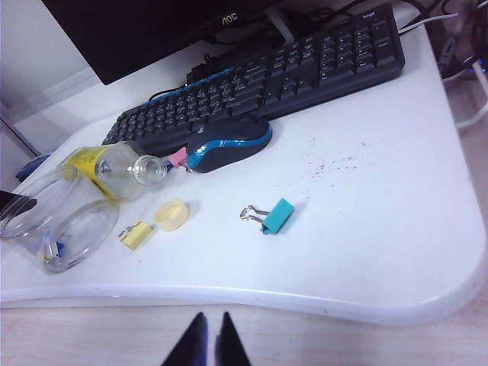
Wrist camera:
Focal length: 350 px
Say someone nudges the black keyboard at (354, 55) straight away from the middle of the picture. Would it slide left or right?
Right.
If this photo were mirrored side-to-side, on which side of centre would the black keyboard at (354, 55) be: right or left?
Left.
